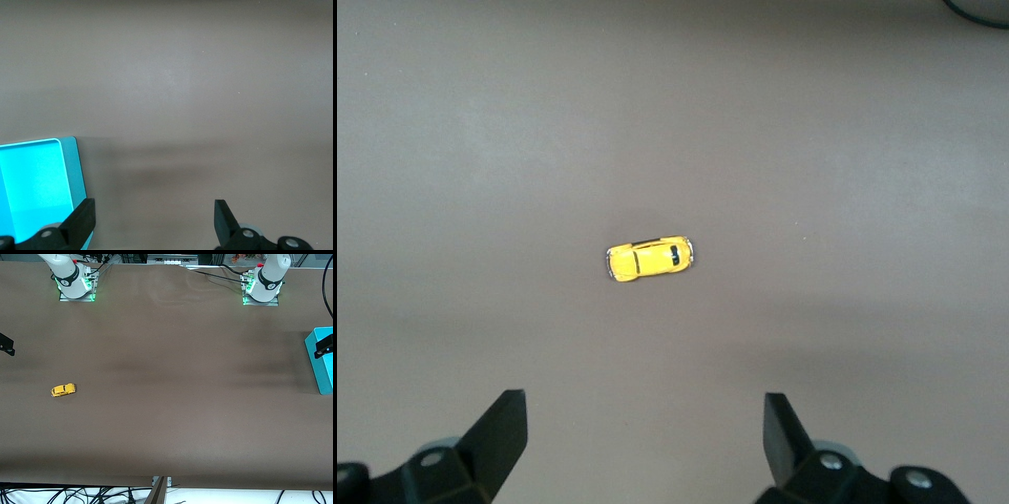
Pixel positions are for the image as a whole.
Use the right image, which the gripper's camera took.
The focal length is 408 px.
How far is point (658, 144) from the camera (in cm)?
52.6
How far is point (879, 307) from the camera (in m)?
0.550
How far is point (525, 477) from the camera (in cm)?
57.9
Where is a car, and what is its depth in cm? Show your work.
Position in the image: (650, 259)
Edge pixels: (608, 266), (692, 250)
Size in pixels = sqrt((692 - 608)^2 + (266 - 250)^2) = 86 px
Physical size ≈ 11.0 cm
Depth = focal length * physical size / size in pixels = 408 * 11.0 / 86 = 52.2 cm
